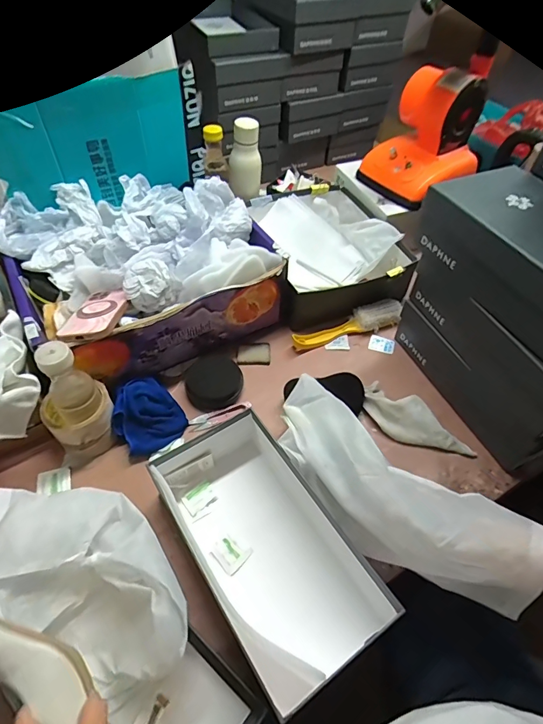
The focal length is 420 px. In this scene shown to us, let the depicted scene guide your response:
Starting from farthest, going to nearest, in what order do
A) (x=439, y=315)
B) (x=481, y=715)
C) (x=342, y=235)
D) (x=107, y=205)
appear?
(x=342, y=235) → (x=107, y=205) → (x=439, y=315) → (x=481, y=715)

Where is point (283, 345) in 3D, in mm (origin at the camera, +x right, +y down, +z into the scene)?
(22, -30, 749)

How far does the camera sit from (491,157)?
0.886 meters

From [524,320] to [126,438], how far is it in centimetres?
54.8

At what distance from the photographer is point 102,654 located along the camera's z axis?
1.496ft

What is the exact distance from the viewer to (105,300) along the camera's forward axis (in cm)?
63.1

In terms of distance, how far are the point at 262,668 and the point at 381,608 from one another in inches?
6.17

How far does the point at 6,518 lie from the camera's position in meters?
0.477

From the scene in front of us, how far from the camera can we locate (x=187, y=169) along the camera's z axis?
0.763 meters

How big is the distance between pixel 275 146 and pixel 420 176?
0.398 metres

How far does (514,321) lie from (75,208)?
0.677 m

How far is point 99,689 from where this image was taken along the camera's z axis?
0.435m

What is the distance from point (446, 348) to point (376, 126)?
0.750 meters

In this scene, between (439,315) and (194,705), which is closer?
(194,705)

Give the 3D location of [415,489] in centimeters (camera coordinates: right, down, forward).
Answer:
(16.7, 14.9, 48.5)

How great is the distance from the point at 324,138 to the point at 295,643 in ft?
3.557

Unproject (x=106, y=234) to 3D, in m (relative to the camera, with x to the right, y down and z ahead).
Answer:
(-0.271, -0.210, 0.685)

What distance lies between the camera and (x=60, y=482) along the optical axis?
580 mm

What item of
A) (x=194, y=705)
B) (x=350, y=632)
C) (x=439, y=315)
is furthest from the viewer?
(x=439, y=315)

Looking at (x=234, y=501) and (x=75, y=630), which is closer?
(x=75, y=630)

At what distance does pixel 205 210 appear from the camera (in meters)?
0.679

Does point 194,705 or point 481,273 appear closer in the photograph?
point 194,705

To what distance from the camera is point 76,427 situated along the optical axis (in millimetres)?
563
